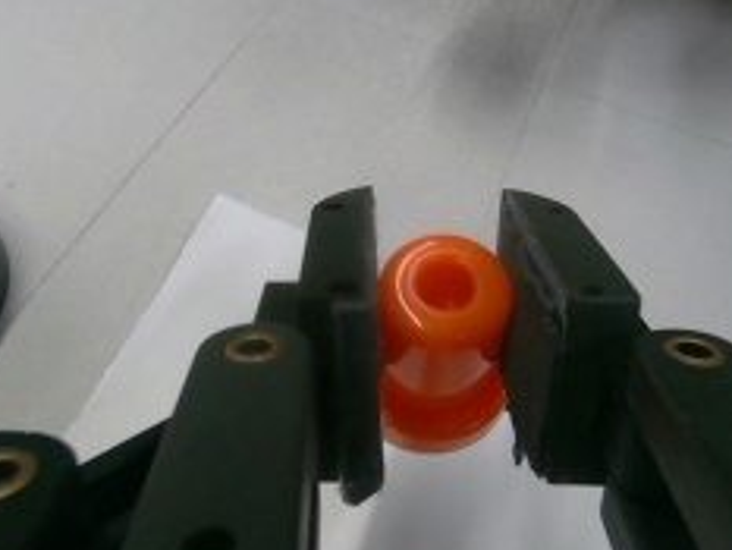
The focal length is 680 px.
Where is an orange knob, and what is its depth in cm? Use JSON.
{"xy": [447, 293], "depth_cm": 9.8}
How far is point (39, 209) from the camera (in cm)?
17.2
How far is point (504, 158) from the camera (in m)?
0.20
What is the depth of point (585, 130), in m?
0.21
